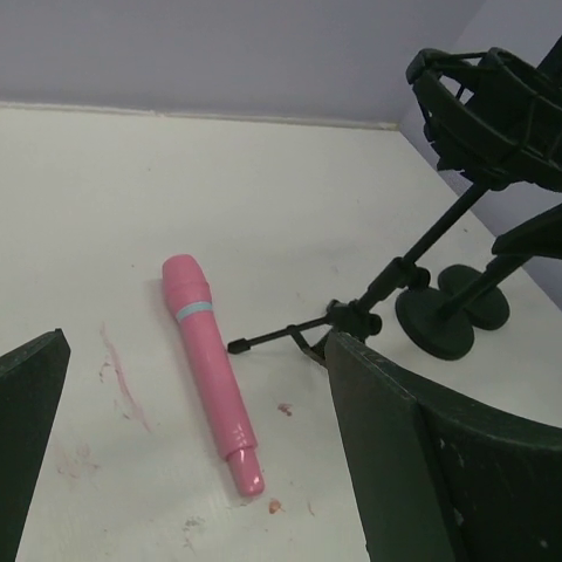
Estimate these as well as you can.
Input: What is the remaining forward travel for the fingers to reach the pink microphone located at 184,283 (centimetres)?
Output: 20.8 cm
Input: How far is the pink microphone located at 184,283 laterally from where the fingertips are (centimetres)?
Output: Left by 2.3 cm
